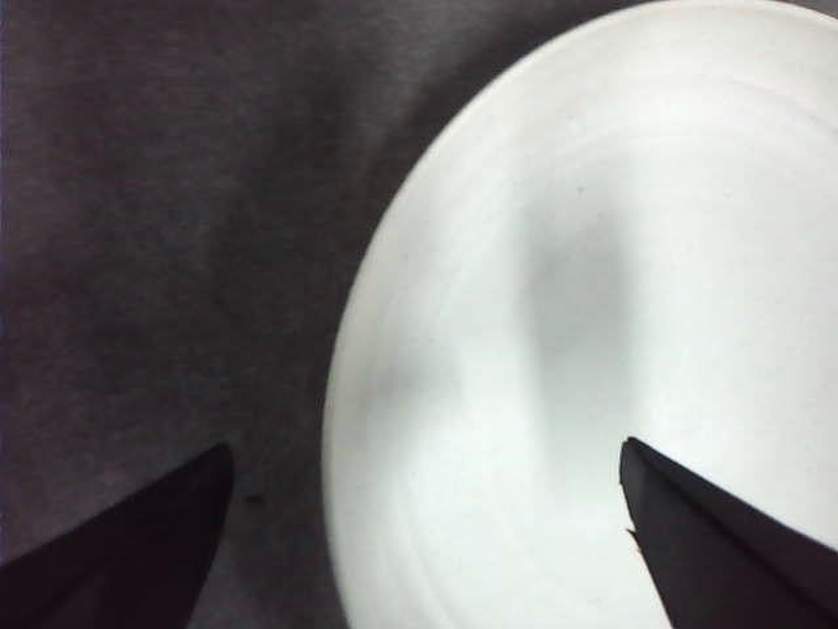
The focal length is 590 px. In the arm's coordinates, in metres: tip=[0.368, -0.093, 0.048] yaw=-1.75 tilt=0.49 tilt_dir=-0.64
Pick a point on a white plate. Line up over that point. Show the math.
White plate: at (616, 328)
Going straight down, the gripper lands at: (422, 450)
Gap right in the picture ≈ 0.054 m
Gap up in the picture ≈ 0.028 m
Picture right, in the arm's axes = (cos(yaw), sin(yaw)) = (cos(-1.75), sin(-1.75)) = (-0.178, -0.984)
Picture up, in the arm's axes = (-sin(yaw), cos(yaw)) = (0.984, -0.178)
Move = gap right * picture right + gap up * picture up = 0.054 * (-0.178, -0.984) + 0.028 * (0.984, -0.178) = (0.018, -0.058) m
Target = tip + move = (0.368, -0.093) + (0.018, -0.058) = (0.386, -0.151) m
Distance to move = sqrt(0.018^2 + (-0.058)^2) = 0.061 m
Lined up before the move (within 0.02 m)? 0.061 >= 0.02, so no
